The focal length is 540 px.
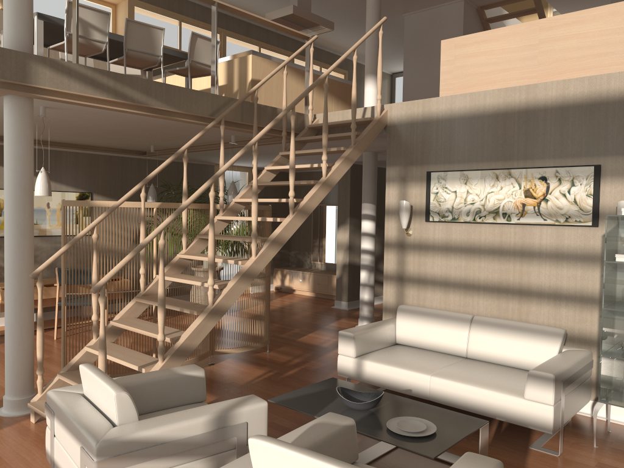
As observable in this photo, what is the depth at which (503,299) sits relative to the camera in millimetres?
4779

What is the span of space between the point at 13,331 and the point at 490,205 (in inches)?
159

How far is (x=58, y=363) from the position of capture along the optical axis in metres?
5.47

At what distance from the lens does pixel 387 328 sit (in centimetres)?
487

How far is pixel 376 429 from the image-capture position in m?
3.20

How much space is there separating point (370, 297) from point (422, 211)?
7.63ft

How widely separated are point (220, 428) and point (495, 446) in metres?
2.06

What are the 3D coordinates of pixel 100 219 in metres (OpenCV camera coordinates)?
(-1.67, -0.12, 4.27)

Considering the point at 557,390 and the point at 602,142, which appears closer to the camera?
the point at 557,390

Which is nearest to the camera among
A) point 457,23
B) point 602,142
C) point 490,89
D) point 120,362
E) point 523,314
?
point 120,362

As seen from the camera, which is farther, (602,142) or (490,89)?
(490,89)

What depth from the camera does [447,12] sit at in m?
9.03

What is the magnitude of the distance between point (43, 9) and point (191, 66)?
327 centimetres

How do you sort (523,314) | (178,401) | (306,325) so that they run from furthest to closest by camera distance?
(306,325)
(523,314)
(178,401)

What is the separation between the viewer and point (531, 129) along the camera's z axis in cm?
459

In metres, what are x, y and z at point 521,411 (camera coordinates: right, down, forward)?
(1.39, 1.17, 3.58)

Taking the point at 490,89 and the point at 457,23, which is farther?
the point at 457,23

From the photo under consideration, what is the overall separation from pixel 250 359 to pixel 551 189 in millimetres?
3392

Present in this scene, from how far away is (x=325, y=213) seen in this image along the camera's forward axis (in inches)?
411

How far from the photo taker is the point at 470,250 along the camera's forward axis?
4.97 m

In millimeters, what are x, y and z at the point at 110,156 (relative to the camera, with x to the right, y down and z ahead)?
(-3026, -1167, 8118)

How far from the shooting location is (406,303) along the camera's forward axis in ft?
17.8

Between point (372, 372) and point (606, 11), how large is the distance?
348 centimetres
